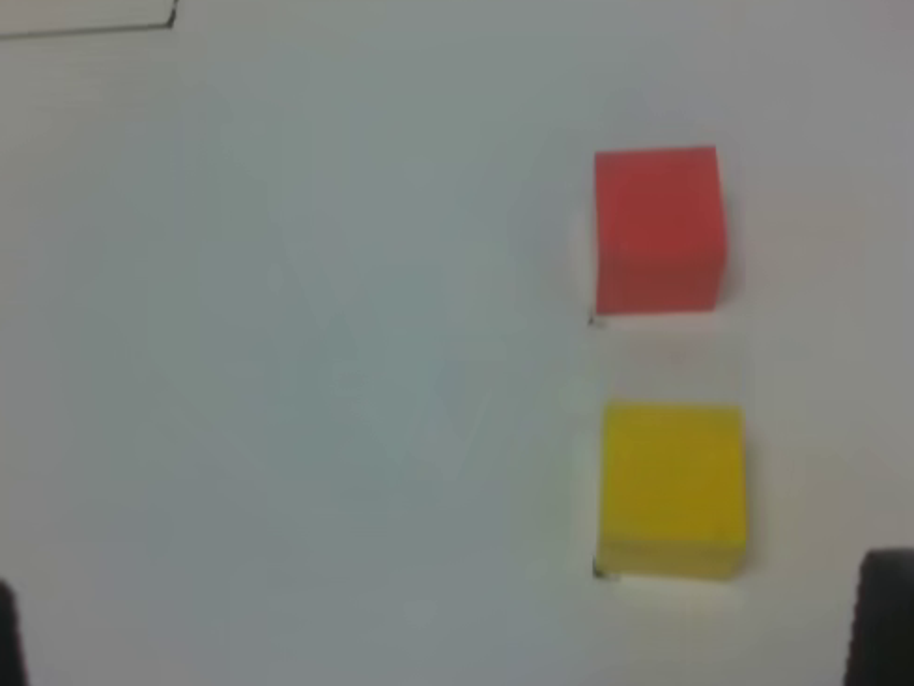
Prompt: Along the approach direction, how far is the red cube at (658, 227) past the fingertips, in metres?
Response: 0.25 m

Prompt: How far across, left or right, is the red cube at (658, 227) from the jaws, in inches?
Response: right 4 in

